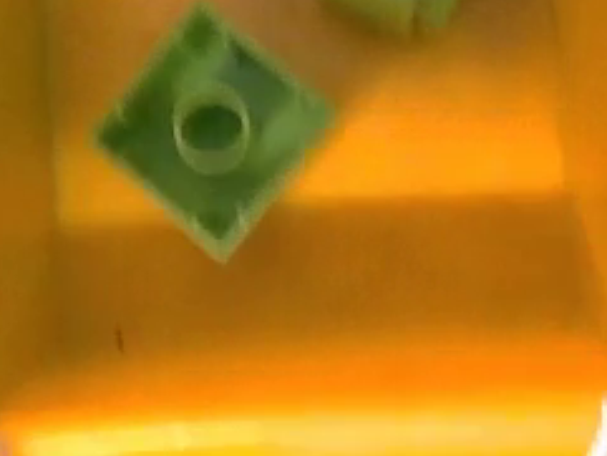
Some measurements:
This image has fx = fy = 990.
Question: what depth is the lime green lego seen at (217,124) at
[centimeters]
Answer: ~17.0cm

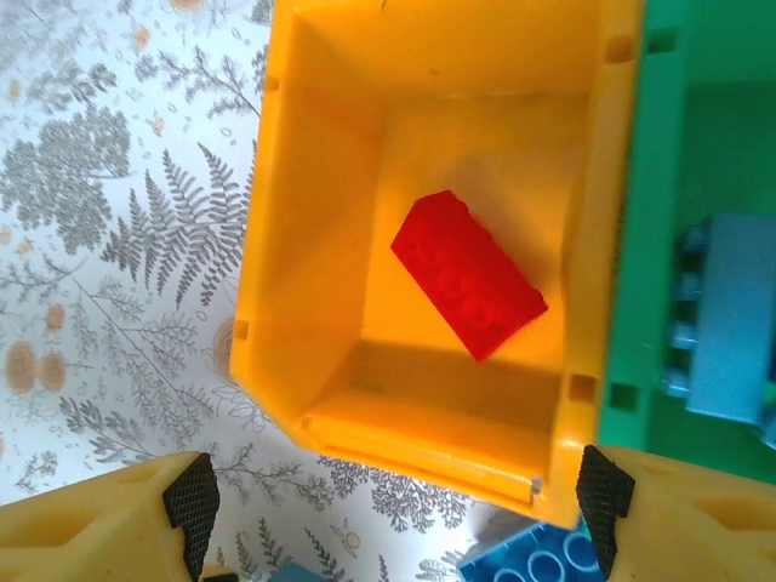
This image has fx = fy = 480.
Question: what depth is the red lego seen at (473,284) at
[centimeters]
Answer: ~17.9cm

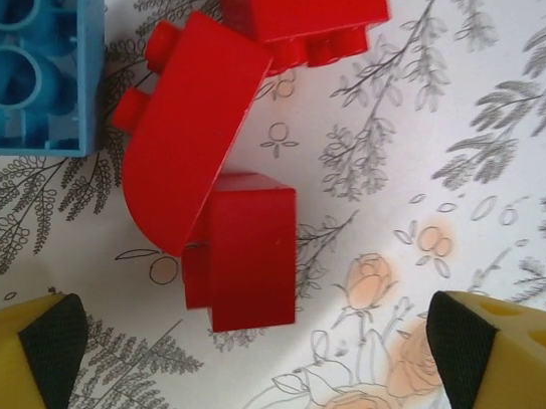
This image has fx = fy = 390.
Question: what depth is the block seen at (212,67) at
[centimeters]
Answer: ~7.9cm

